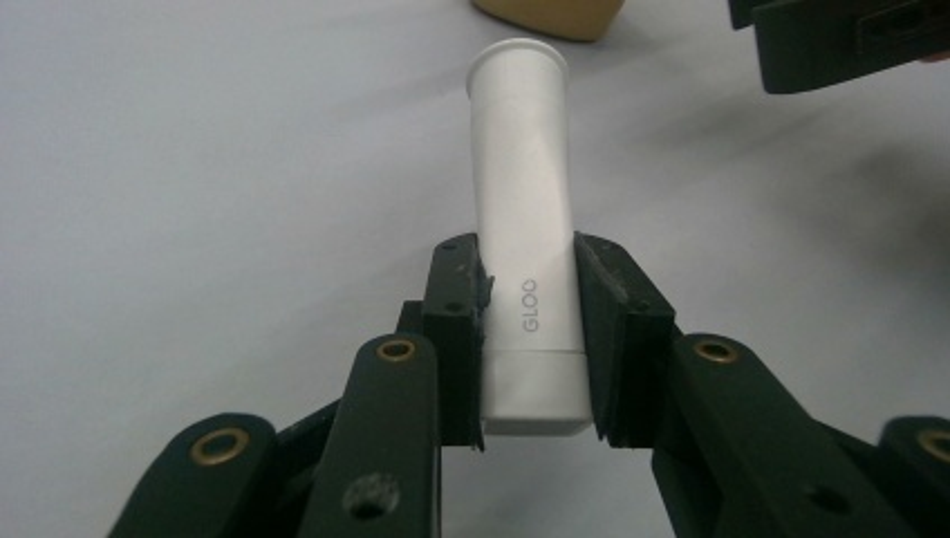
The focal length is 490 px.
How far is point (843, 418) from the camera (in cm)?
13.9
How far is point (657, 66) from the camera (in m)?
0.237
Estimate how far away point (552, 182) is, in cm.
9.2
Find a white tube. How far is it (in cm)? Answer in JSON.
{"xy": [536, 393], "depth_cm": 7.9}
